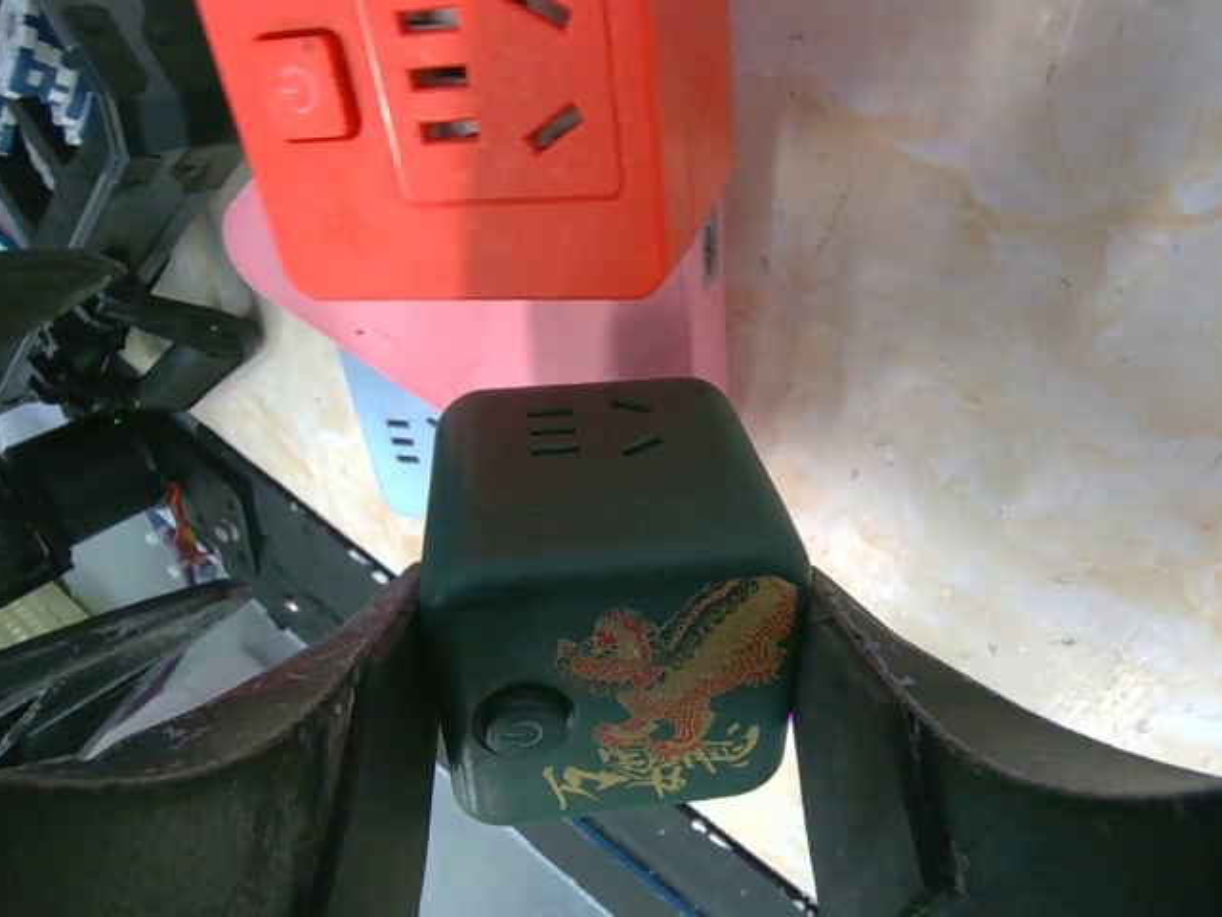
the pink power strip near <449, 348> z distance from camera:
19.4 cm
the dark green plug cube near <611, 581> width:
5.4 cm
